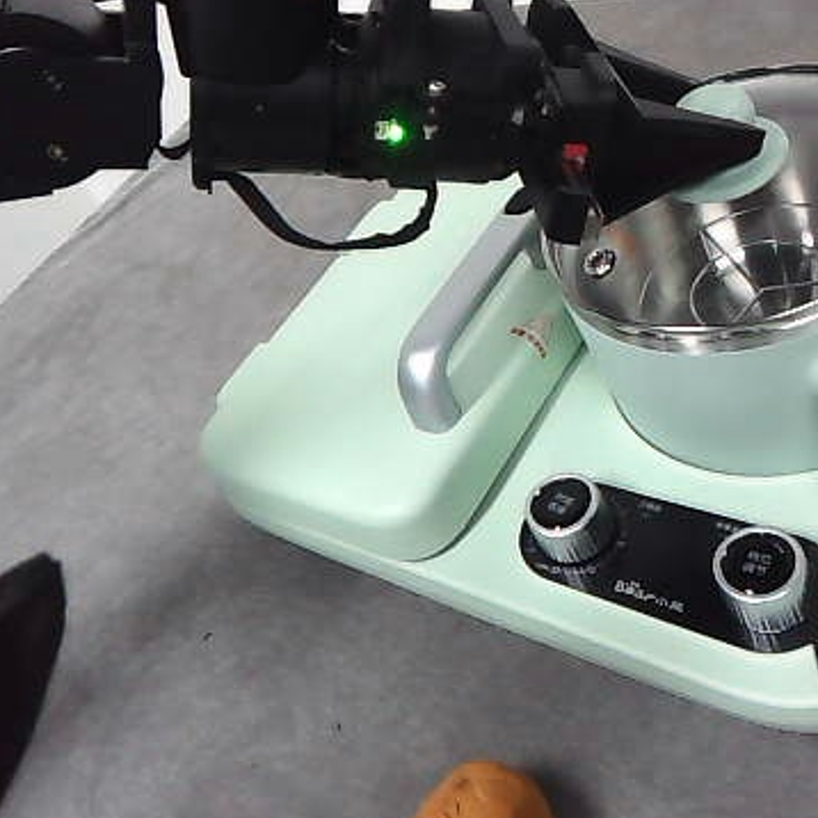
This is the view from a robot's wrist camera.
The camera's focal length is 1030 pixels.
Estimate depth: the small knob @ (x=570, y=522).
16.7in
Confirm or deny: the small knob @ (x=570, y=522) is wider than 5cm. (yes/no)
no
